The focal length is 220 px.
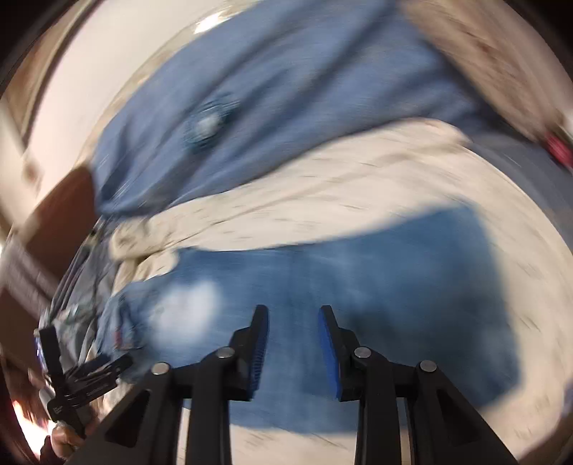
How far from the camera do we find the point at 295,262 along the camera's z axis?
21.4 cm

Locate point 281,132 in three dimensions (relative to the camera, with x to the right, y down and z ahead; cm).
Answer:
(-1.7, -22.2, 36.7)

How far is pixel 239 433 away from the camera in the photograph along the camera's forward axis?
0.472ft

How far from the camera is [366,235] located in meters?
0.19

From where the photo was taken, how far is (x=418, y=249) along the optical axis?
0.494 feet

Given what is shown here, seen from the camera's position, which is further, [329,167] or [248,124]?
[248,124]

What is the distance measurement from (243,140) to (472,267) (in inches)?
16.98

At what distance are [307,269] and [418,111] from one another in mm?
351

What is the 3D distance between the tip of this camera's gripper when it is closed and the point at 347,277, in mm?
68

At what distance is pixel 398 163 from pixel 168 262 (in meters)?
0.46

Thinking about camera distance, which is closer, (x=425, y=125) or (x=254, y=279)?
(x=254, y=279)

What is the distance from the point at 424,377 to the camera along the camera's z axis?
2.21 inches

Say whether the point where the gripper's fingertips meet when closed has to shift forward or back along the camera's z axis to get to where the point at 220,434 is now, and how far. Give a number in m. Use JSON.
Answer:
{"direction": "back", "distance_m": 0.088}

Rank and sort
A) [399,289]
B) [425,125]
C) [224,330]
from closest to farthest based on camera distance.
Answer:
[399,289], [224,330], [425,125]

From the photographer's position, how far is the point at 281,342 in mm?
166

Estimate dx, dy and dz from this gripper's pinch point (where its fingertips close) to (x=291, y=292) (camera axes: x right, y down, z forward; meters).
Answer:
(0.000, 0.000, 0.063)

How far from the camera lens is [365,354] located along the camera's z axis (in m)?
0.07

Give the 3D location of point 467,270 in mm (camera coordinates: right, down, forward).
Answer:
(125, 13, 117)

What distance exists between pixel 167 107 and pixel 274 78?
276mm

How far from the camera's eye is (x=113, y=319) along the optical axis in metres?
0.29

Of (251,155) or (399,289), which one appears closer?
(399,289)

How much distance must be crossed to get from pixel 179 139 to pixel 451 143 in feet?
1.76

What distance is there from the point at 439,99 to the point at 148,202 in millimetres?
697

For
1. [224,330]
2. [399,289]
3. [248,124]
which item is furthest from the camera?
[248,124]

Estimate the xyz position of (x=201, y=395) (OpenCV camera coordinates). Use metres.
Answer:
(-0.027, 0.044, 0.053)

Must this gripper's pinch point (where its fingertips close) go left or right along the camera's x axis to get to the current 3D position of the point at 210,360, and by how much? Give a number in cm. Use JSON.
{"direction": "left", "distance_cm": 3.1}

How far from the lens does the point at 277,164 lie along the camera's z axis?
0.39 m
